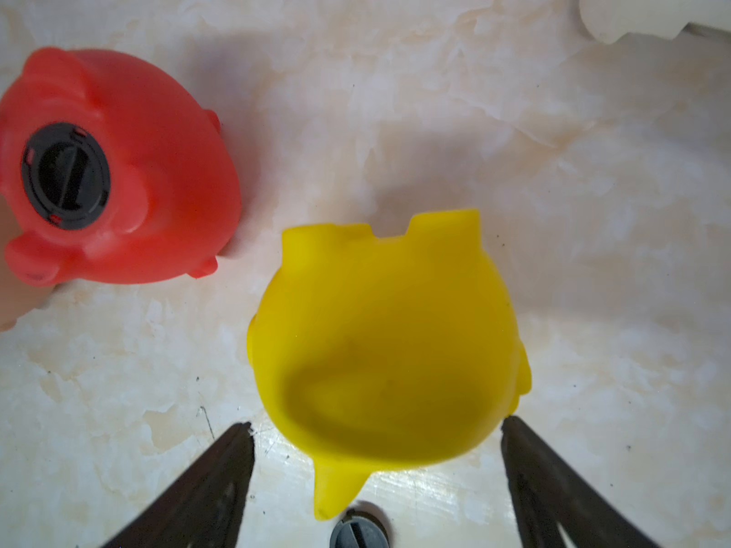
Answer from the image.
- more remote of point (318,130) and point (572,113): point (318,130)
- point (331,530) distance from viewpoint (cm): 20.2
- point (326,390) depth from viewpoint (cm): 9.6
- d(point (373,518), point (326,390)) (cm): 14.6
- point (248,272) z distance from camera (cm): 22.4
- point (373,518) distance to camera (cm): 19.4
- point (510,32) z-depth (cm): 18.9
